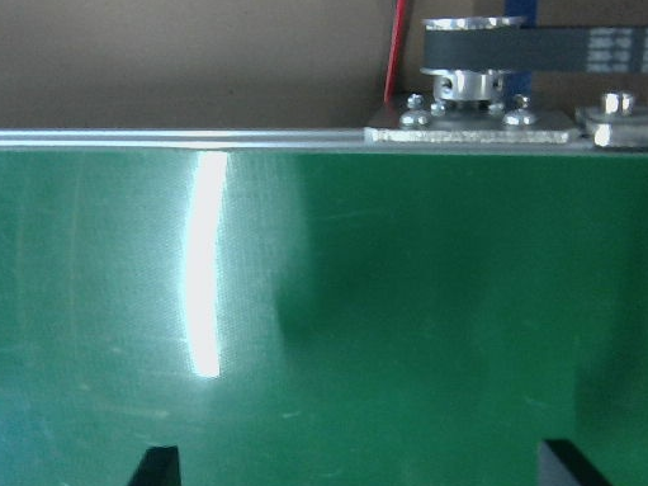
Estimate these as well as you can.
the spot at column 171, row 168 further than 15 inches from cam
Yes or no?
no
What's farther from the viewpoint: the spot at column 255, row 69 or the spot at column 634, row 216?
spot at column 255, row 69
I'd like to know the distance between the spot at column 5, row 170 and the spot at column 171, row 168. (Unit: inches)
2.0
please estimate depth for the spot at column 610, row 447
(Unit: inches)
6.2
Where along the depth axis is the spot at column 449, row 170, counting from the camera? (Unit: inches)
5.4
